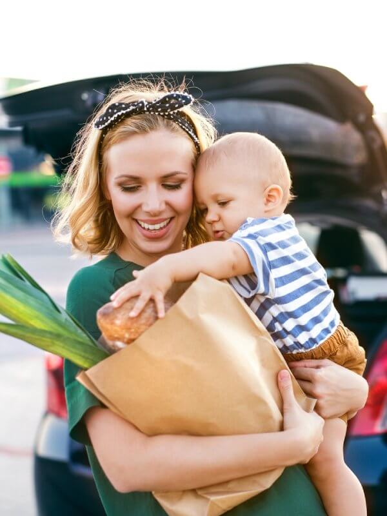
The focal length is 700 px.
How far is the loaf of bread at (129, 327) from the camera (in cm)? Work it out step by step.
Endpoints: (96, 318), (157, 318)
Physical size ~ 10.5 cm
Size in pixels = 157 - 96 = 61 px
Depth = focal length * physical size / size in pixels = 700 * 10.5 / 61 = 120.5 cm
